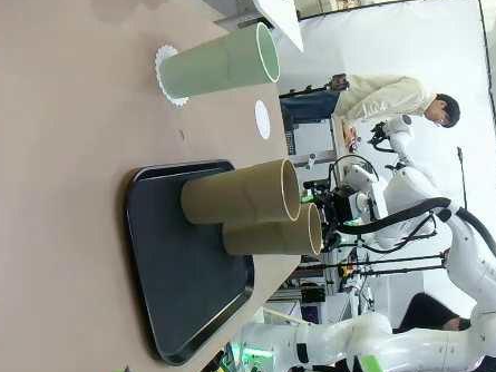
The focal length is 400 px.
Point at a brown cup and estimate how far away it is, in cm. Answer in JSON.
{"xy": [258, 193], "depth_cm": 52.0}
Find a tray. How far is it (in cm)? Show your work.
Pixel: (193, 286)
Endpoints: (172, 165), (208, 339)
Span in the image = √((208 − 172)² + (339 − 165)²) = 178 px
Real span ≈ 26.3 cm
Depth = focal length × real span ÷ span in the image = 400 × 26.3 ÷ 178 = 59.1 cm
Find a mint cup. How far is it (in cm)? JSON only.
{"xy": [243, 58], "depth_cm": 49.7}
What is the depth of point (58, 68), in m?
0.37
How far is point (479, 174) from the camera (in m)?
3.13
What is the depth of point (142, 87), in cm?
50.9
